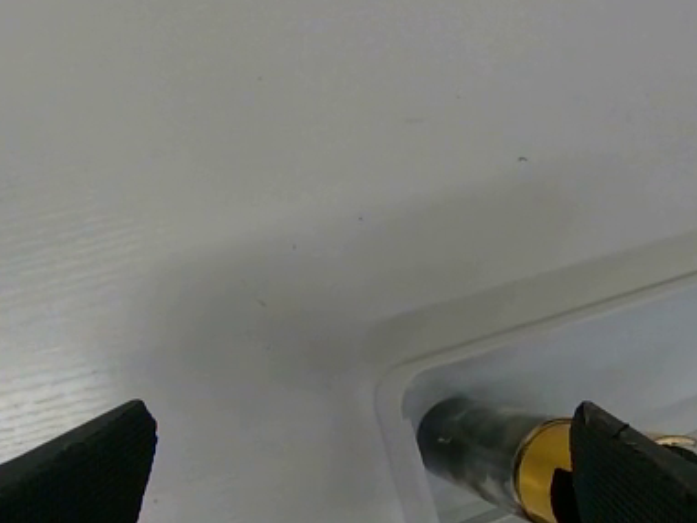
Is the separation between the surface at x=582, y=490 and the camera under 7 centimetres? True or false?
False.

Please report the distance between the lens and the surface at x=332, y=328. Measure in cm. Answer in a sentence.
Along the camera's viewing axis, the surface at x=332, y=328 is 35.1 centimetres out.

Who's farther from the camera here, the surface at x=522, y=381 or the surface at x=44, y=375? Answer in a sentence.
Seen from the camera, of the surface at x=522, y=381 and the surface at x=44, y=375 the further one is the surface at x=522, y=381.

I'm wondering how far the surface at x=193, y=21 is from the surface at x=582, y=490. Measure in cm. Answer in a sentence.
The distance of the surface at x=582, y=490 from the surface at x=193, y=21 is about 29.8 centimetres.

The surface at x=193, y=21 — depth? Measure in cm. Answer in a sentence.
The surface at x=193, y=21 has a depth from the camera of 35.4 centimetres.

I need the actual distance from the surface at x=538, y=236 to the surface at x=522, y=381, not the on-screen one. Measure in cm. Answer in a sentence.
Taking depth into account, the surface at x=538, y=236 and the surface at x=522, y=381 are 7.8 centimetres apart.

